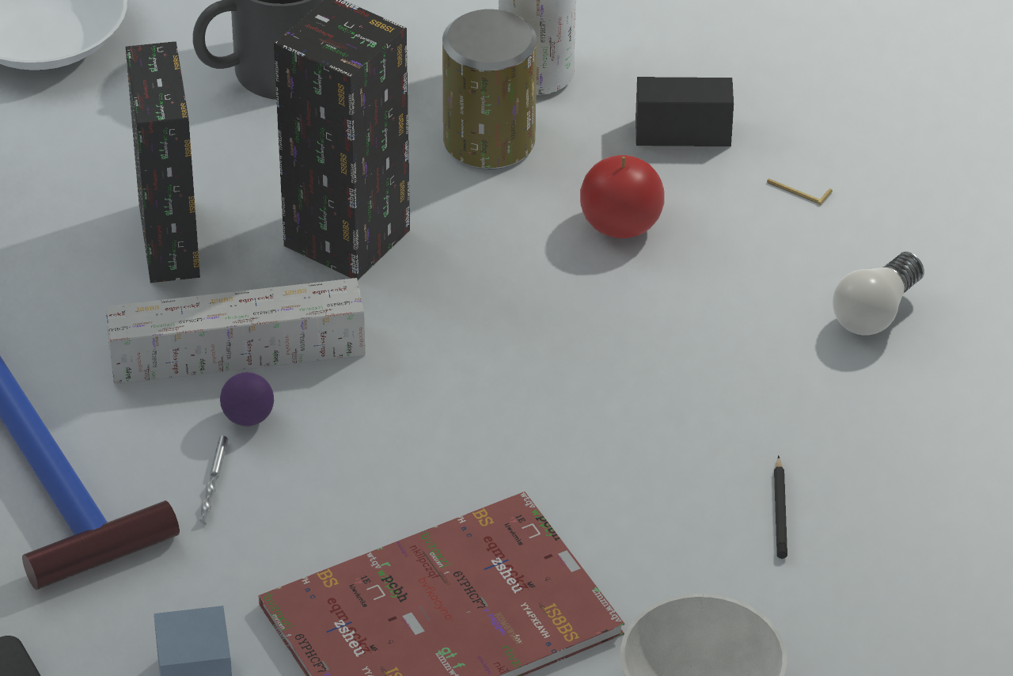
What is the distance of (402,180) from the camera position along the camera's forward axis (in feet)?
9.23

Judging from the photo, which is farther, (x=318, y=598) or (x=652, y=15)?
(x=652, y=15)

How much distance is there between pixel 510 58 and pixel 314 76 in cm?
20.3

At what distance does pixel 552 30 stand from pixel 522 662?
62.0 centimetres

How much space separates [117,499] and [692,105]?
0.58 m

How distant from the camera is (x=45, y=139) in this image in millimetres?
2934

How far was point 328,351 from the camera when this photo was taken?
108.14 inches

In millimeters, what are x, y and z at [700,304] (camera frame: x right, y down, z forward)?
(149, -26, 2800)

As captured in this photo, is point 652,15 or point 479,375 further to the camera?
point 652,15

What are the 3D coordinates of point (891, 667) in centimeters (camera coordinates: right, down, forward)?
(26.7, 22.9, 253.6)

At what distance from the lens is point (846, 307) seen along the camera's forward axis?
274.7 centimetres

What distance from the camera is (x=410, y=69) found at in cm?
300.1

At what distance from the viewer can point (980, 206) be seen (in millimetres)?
2883

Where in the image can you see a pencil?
[780, 510]

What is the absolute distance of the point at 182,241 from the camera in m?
2.79

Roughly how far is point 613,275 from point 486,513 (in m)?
0.28

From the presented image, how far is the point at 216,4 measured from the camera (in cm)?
292.5

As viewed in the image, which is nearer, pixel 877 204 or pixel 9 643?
pixel 9 643

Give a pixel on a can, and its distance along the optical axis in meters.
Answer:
(489,89), 2.848 meters
